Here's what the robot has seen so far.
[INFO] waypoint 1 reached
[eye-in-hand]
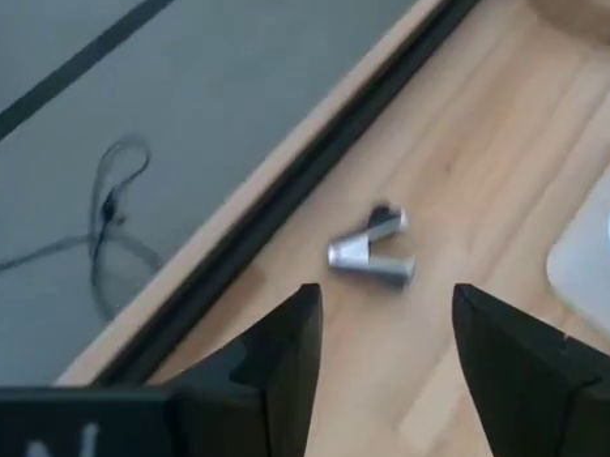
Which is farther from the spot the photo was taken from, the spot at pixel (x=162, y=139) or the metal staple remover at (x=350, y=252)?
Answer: spot at pixel (x=162, y=139)
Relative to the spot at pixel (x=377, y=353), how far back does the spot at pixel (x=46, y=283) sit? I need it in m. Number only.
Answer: 0.904
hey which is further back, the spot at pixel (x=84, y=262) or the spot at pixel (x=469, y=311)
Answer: spot at pixel (x=84, y=262)
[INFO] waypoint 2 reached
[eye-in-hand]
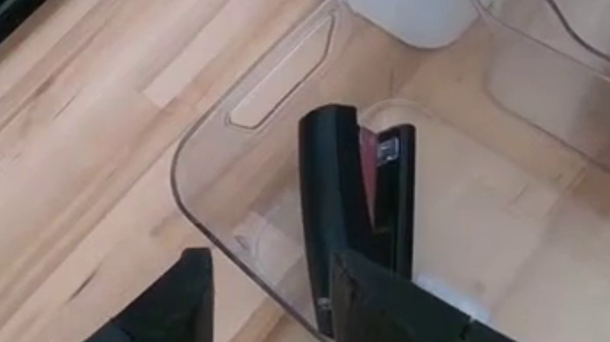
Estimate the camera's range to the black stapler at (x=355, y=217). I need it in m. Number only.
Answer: 0.289
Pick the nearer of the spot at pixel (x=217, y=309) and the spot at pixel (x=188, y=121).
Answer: spot at pixel (x=217, y=309)
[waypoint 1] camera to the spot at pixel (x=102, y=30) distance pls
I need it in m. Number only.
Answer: 1.462
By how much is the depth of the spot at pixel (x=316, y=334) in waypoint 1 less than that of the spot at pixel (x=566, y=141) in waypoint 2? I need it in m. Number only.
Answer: 0.258
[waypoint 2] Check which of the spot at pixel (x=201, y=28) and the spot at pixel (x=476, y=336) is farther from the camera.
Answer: spot at pixel (x=201, y=28)
